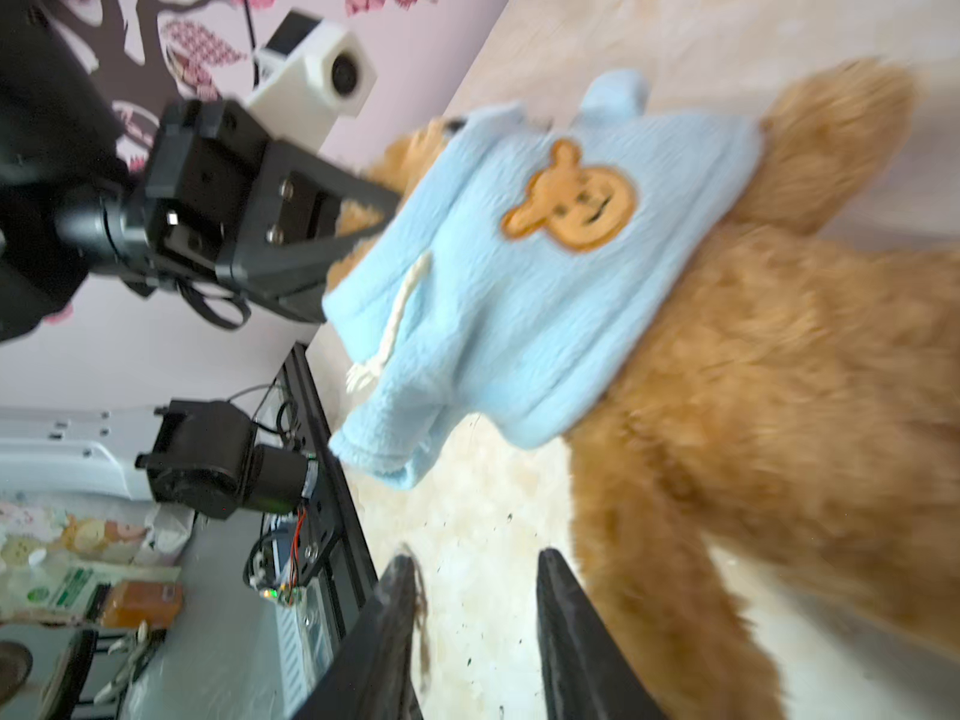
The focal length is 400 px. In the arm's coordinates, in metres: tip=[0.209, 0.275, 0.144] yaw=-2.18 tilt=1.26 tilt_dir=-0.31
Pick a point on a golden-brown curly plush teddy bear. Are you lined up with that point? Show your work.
Golden-brown curly plush teddy bear: pixel (827, 421)
Where the gripper would land if it went straight down: (682, 619)
Offset right in the picture ≈ 0.076 m
Offset up in the picture ≈ 0.024 m
Picture right, in the arm's axes = (cos(yaw), sin(yaw)) = (cos(-2.18), sin(-2.18)) = (-0.572, -0.820)
Picture up, in the arm's axes = (-sin(yaw), cos(yaw)) = (0.820, -0.572)
Move = offset right · picture right + offset up · picture up = 0.076 · (-0.572, -0.820) + 0.024 · (0.820, -0.572) = (-0.024, -0.076) m
Target = tip + move = (0.209, 0.275) + (-0.024, -0.076) = (0.185, 0.199) m
Distance to move = √((-0.024)² + (-0.076)²) = 0.080 m
Lined up (within 0.02 m)? 0.080 ≥ 0.02, so no
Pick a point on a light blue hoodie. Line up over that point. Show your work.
Light blue hoodie: pixel (551, 263)
Where the gripper would land if it went straight down: (682, 619)
Offset right in the picture ≈ 0.037 m (as if seen from straight overhead; perspective puts the point's pixel left of the landing spot)
Offset up in the picture ≈ 0.070 m
Picture right, in the arm's axes = (cos(yaw), sin(yaw)) = (cos(-2.18), sin(-2.18)) = (-0.572, -0.820)
Picture up, in the arm's axes = (-sin(yaw), cos(yaw)) = (0.820, -0.572)
Move = offset right · picture right + offset up · picture up = 0.037 · (-0.572, -0.820) + 0.070 · (0.820, -0.572) = (0.036, -0.070) m
Target = tip + move = (0.209, 0.275) + (0.036, -0.070) = (0.245, 0.205) m
Distance to move = √(0.036² + (-0.070)²) = 0.079 m
Lined up before the move (within 0.02 m)? 0.079 ≥ 0.02, so no
